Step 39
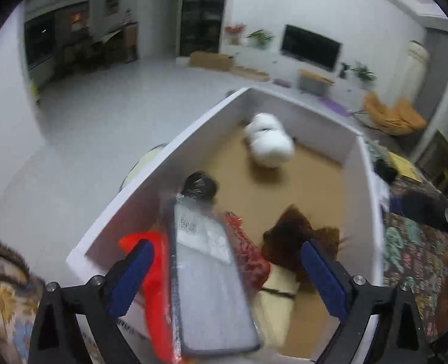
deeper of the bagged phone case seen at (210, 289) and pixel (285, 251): pixel (285, 251)
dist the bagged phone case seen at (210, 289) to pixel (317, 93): 2.9 metres
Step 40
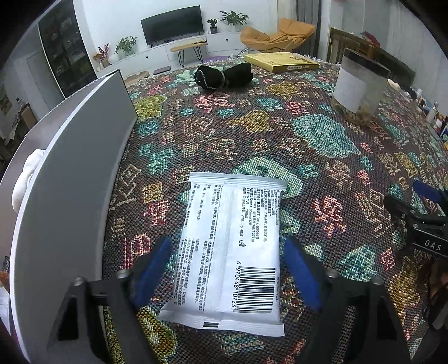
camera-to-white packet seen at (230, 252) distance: 0.1 metres
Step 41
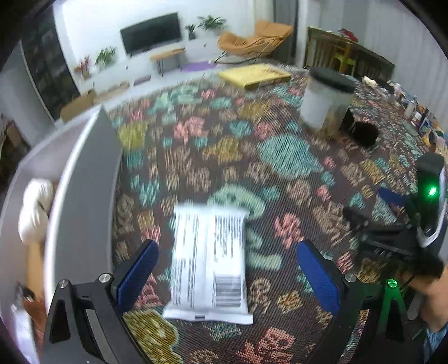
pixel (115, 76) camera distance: 1.7 metres
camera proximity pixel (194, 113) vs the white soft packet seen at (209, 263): the white soft packet seen at (209, 263)
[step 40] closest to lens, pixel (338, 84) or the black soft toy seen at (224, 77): pixel (338, 84)
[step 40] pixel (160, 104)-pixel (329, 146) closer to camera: pixel (329, 146)
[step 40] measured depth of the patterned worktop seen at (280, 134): 0.2 metres
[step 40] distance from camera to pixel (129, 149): 0.2 metres
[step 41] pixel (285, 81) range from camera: 0.4 metres
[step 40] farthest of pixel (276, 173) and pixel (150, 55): pixel (150, 55)
